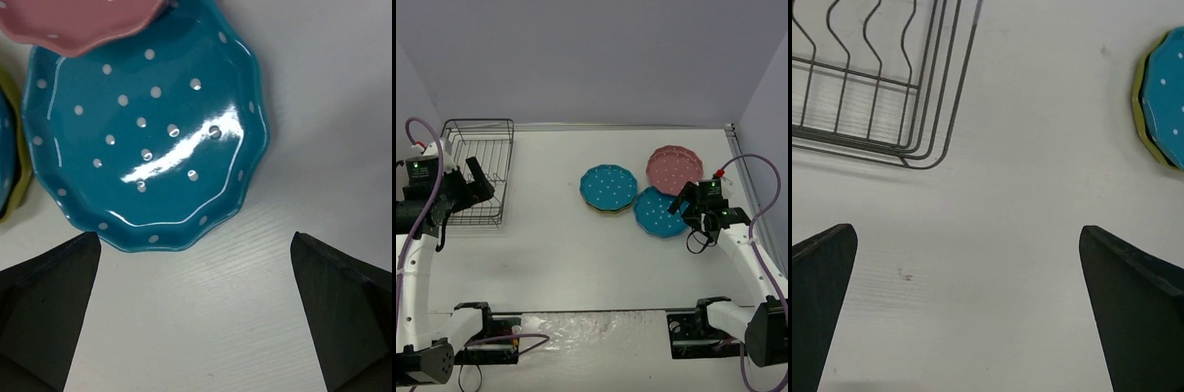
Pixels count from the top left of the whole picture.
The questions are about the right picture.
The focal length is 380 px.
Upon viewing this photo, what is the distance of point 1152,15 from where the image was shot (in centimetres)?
48.4

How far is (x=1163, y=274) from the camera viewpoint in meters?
0.093

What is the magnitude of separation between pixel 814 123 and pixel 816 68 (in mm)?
54

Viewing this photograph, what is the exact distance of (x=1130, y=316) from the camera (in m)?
0.102

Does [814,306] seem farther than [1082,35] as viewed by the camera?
No

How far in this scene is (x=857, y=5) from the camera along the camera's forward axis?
1.231 feet

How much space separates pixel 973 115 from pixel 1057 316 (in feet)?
0.850

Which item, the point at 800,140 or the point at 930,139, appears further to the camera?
the point at 930,139

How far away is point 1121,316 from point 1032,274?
1.139ft

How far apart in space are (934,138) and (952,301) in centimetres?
17.9

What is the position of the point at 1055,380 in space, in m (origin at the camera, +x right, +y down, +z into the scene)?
(0.083, 0.224, 0.465)

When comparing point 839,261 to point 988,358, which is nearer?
point 839,261

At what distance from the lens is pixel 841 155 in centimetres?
37.9

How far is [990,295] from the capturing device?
17.15 inches

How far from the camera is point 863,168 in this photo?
1.272ft

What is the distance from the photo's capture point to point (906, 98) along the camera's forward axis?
39.7 cm

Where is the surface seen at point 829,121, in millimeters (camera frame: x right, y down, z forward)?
(-158, -74, 374)

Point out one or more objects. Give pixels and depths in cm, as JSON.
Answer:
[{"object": "olive plate", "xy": [1139, 115], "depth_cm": 46.2}, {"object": "rack", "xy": [870, 64], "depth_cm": 38.3}]
